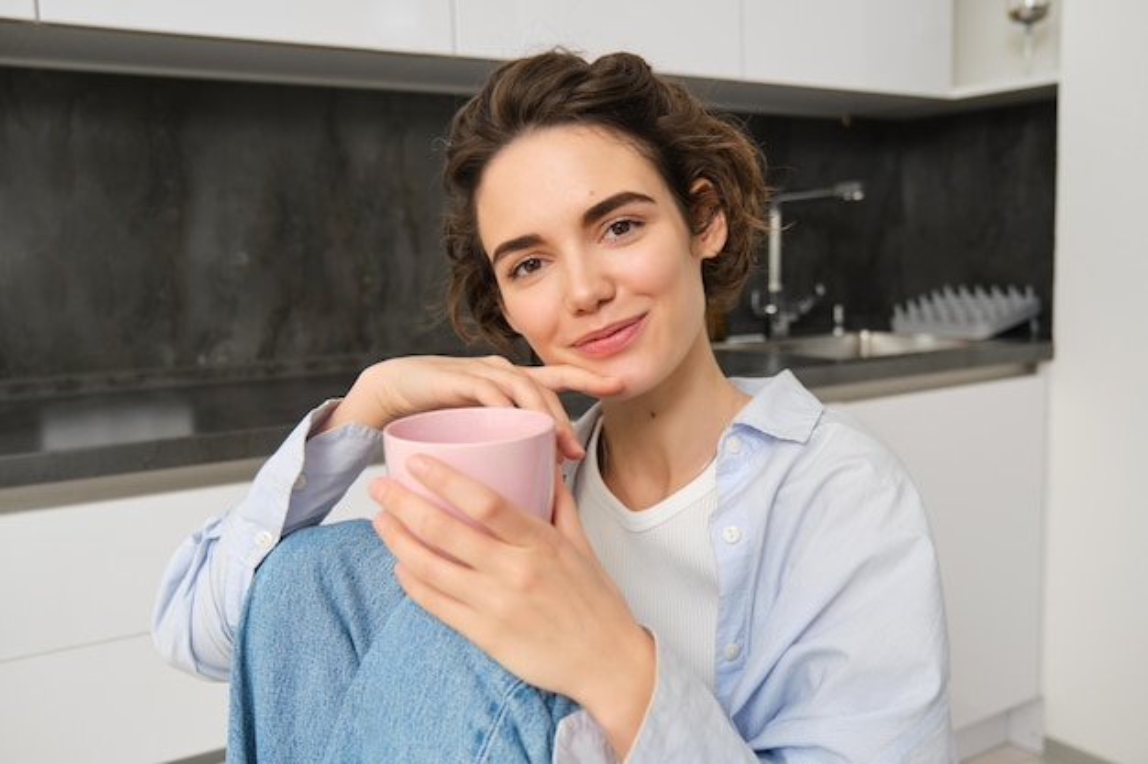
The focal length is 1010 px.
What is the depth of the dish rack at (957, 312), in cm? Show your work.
Endpoints: (892, 312), (1040, 312)
True size ≈ 35.5 cm
Apparent size = 1040 - 892 = 148 px
Depth = focal length * true size / apparent size = 1010 * 35.5 / 148 = 242.3 cm
